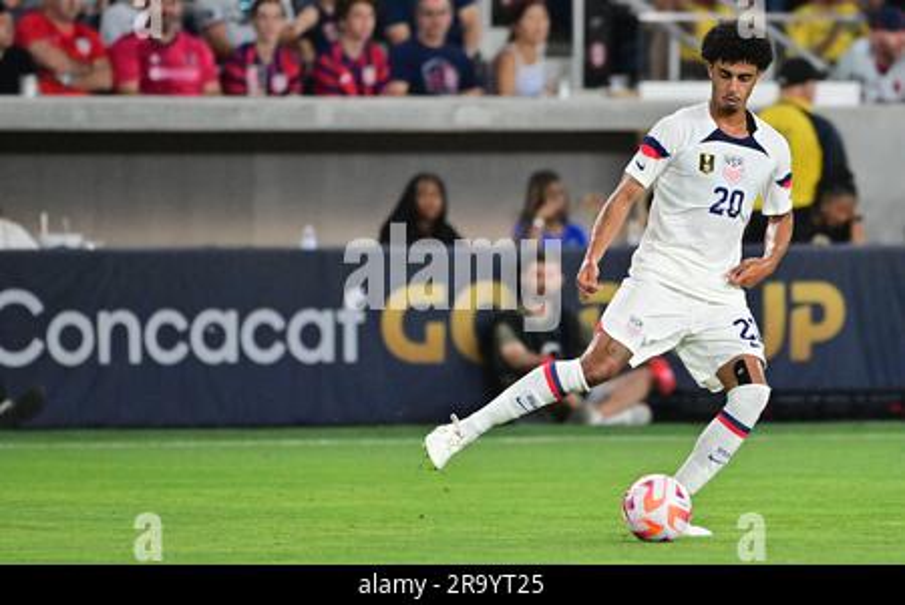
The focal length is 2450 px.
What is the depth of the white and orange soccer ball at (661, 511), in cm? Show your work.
Opposite edges: (622, 507), (691, 507)
True size ≈ 29.6 cm
Size in pixels = 691 − 622 = 69 px
Distance from the camera = focal length × true size ÷ size in pixels = 2450 × 29.6 ÷ 69 = 1051.0 cm
